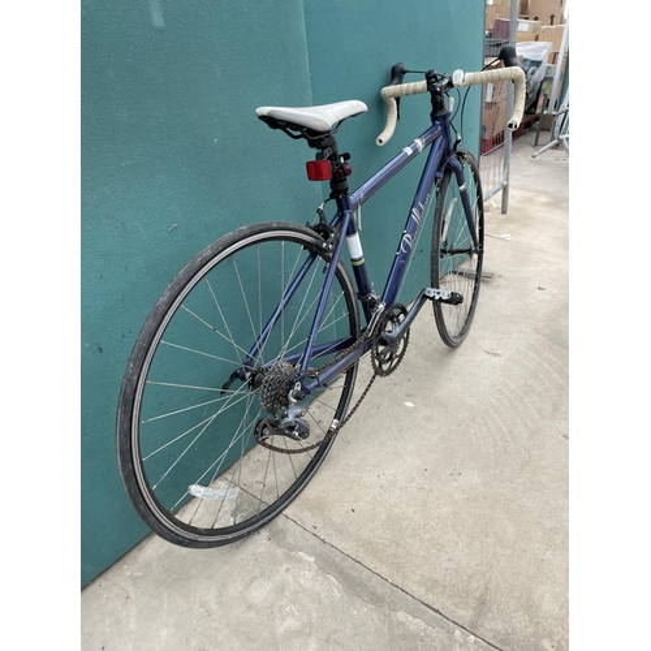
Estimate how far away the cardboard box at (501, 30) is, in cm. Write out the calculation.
Edge pixels: (500, 18), (500, 39)
Actual size: about 17.5 cm
Apparent size = 39 - 18 = 21 px
Focal length: about 460 px
Depth = focal length * actual size / apparent size = 460 * 17.5 / 21 = 383.3 cm
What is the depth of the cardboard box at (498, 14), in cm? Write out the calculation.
Edge pixels: (492, 4), (492, 31)
Actual size: about 22.5 cm
Apparent size = 31 - 4 = 27 px
Depth = focal length * actual size / apparent size = 460 * 22.5 / 27 = 383.3 cm
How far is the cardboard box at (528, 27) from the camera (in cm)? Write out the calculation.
Edge pixels: (517, 26), (540, 26)
Actual size: about 33.6 cm
Apparent size = 540 - 517 = 23 px
Depth = focal length * actual size / apparent size = 460 * 33.6 / 23 = 672.0 cm
